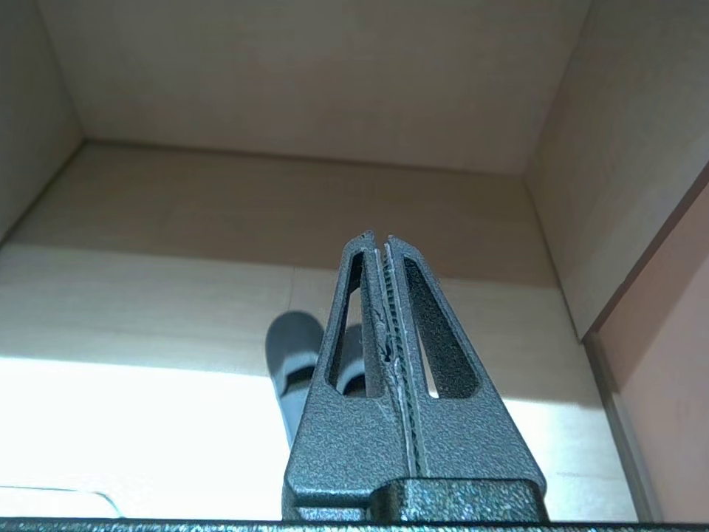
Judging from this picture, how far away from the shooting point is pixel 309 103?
1.136 meters

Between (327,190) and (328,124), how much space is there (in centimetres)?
16.5

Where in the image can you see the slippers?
[291,355]

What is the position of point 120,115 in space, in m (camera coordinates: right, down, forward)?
(-0.590, -0.378, 1.183)

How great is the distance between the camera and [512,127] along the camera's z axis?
1.154m

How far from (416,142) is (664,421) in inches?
31.16

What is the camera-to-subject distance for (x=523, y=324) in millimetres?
926

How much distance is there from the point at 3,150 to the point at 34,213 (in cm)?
15.2

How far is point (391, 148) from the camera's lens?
1213mm

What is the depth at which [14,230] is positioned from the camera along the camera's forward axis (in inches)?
39.30

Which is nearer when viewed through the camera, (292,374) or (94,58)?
(292,374)

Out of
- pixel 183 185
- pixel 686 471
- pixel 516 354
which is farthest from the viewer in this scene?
pixel 183 185

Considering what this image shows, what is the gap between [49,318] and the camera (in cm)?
85.7

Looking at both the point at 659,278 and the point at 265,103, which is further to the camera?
the point at 265,103

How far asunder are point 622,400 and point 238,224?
81.2cm

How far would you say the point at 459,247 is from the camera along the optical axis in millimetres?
1056

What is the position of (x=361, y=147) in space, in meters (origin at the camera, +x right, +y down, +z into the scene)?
(0.017, -0.300, 1.214)

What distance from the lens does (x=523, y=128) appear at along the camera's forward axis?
115.5cm
